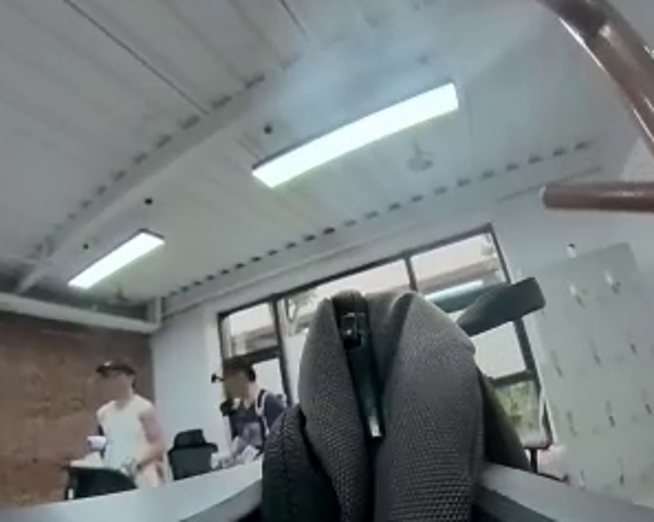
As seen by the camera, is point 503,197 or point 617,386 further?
point 503,197

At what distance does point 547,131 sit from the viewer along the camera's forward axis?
89.33 inches

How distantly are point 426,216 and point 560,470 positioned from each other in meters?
2.391

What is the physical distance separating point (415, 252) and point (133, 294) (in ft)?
11.730

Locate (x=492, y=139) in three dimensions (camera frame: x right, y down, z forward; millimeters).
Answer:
(1265, -975, 2350)

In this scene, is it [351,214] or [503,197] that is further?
[351,214]

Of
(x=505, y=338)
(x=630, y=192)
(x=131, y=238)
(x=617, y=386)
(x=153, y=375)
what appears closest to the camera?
(x=630, y=192)

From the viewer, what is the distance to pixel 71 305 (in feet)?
11.069

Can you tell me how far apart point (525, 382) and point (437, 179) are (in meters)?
2.000

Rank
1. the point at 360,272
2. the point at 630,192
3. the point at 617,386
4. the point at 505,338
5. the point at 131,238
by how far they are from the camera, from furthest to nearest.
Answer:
the point at 360,272 → the point at 505,338 → the point at 131,238 → the point at 617,386 → the point at 630,192

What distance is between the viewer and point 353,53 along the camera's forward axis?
146.9 centimetres

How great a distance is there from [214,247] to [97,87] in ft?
6.589

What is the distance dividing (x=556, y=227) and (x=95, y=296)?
5.000 meters

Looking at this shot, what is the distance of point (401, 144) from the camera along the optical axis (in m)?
2.349

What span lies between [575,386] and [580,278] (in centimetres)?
75.9

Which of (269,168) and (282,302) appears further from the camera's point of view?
(282,302)

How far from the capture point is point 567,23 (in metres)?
0.139

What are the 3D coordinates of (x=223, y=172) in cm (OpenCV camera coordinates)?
(-74.0, -62.9, 233.5)

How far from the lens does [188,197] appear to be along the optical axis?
2522mm

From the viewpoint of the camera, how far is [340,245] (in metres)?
3.380

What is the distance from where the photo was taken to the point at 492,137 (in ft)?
7.624

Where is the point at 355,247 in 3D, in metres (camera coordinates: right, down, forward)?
(0.304, -0.144, 3.538)

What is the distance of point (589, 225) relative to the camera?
2.374 metres
